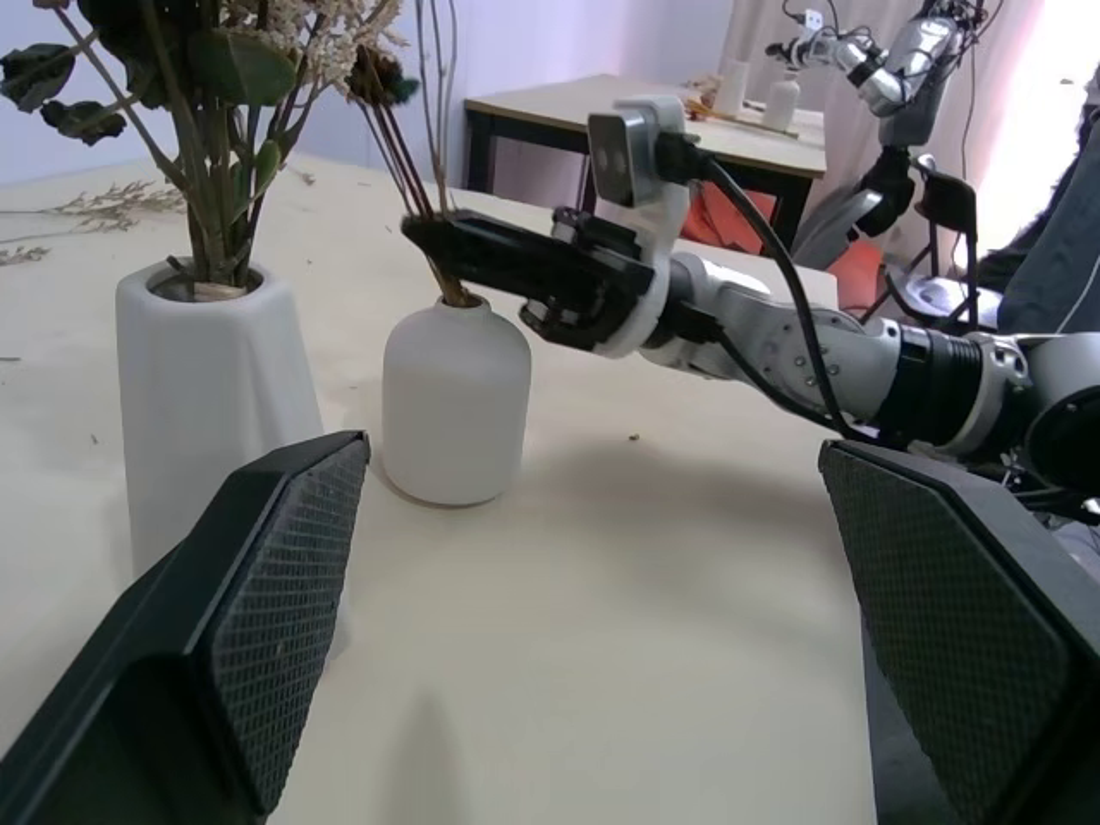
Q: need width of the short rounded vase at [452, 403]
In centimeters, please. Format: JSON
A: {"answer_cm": 7.0}
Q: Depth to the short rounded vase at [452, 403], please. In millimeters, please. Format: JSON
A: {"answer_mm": 308}
